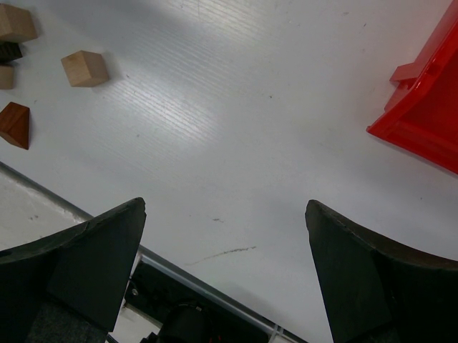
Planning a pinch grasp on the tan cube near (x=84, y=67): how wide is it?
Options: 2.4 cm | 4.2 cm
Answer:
4.2 cm
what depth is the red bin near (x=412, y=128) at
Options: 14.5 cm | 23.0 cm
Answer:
23.0 cm
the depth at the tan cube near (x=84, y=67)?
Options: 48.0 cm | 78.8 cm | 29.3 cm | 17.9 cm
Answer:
29.3 cm
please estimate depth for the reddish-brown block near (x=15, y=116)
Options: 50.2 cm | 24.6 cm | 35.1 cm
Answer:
35.1 cm
